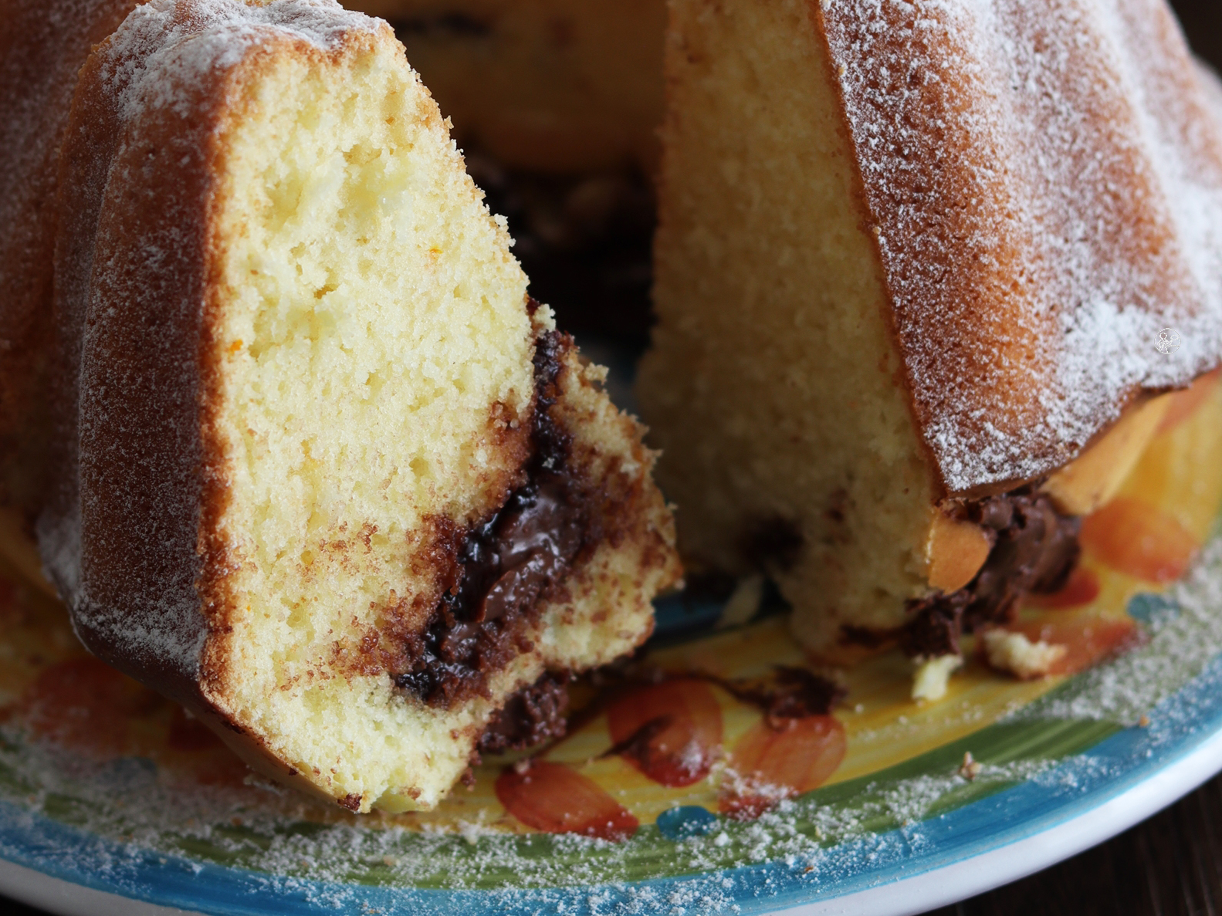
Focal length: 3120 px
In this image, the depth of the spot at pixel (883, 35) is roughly 402 mm.
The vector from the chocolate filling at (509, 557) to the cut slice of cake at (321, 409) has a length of 38 mm.
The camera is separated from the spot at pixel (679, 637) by 427 mm.
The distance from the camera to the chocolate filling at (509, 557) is 402 mm.
